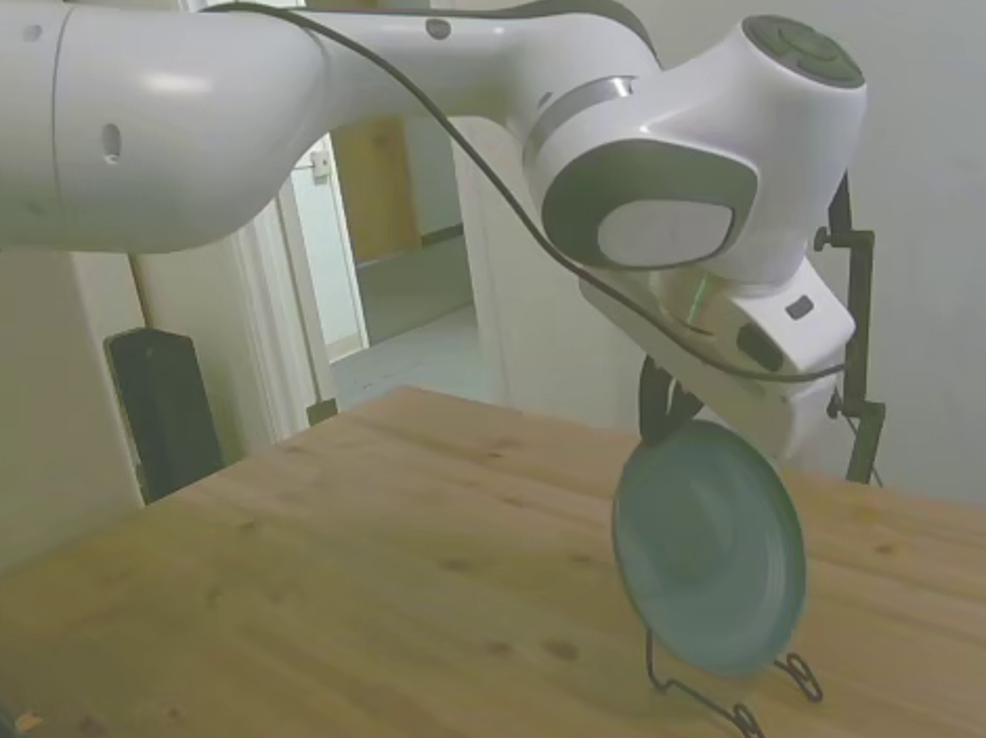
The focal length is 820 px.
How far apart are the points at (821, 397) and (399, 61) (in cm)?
31.7
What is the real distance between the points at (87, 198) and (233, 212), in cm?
5.9
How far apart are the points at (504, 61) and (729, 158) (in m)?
0.147
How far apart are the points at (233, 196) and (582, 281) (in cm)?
30.9
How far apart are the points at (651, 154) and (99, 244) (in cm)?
25.0
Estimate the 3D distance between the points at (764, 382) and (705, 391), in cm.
5.1
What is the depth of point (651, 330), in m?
0.575
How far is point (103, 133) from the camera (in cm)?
32.0
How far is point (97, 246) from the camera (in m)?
0.354
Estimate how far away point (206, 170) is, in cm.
34.2
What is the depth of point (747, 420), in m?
0.537
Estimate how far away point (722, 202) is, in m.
0.404
